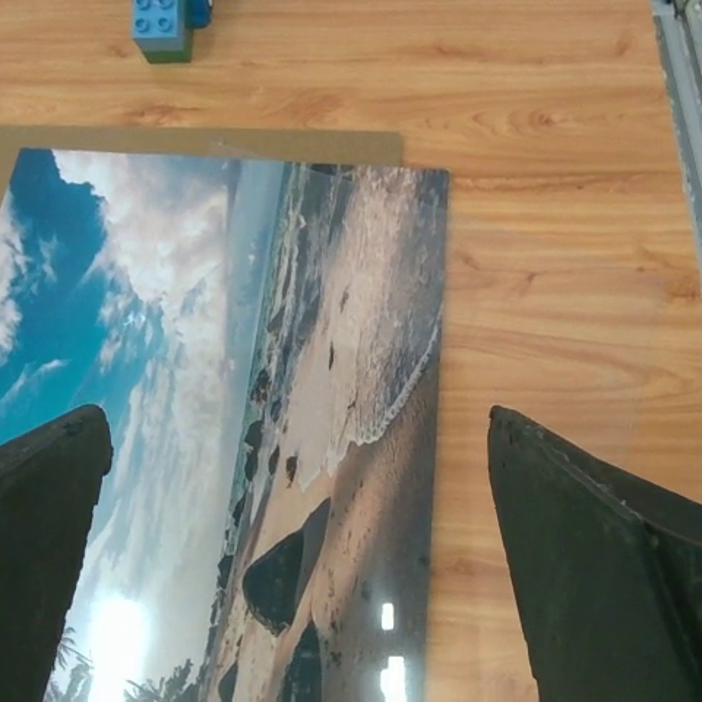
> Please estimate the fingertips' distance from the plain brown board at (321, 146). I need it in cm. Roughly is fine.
From the end effector fingertips to the plain brown board at (321, 146) it is 32 centimetres.
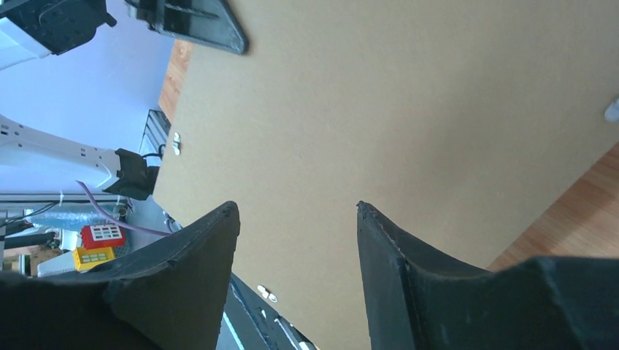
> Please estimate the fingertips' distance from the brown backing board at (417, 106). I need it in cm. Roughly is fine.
From the end effector fingertips to the brown backing board at (417, 106) it is 13 centimetres.
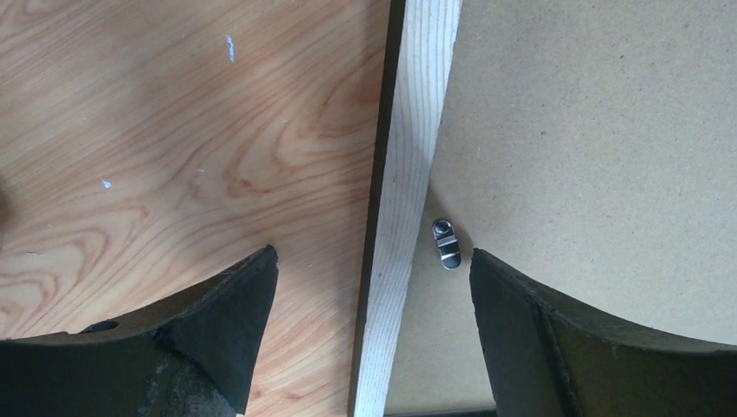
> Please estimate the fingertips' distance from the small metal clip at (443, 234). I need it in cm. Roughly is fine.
From the end effector fingertips to the small metal clip at (443, 234) it is 3 centimetres.
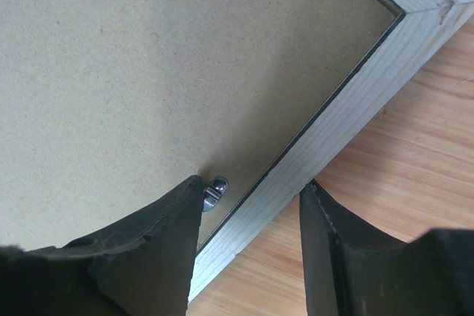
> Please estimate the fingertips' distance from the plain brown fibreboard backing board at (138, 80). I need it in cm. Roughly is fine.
From the end effector fingertips to the plain brown fibreboard backing board at (138, 80) it is 7 centimetres.
